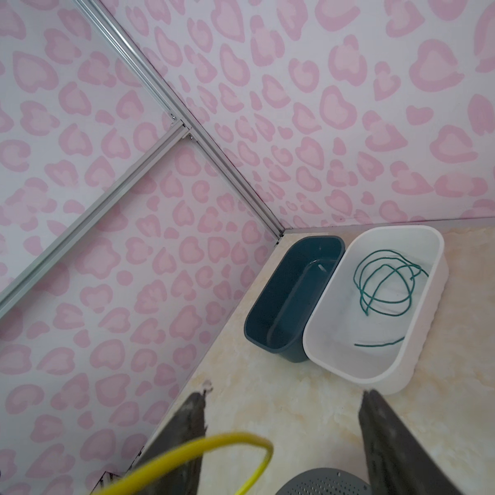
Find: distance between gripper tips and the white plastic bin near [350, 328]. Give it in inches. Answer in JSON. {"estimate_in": 15.8}
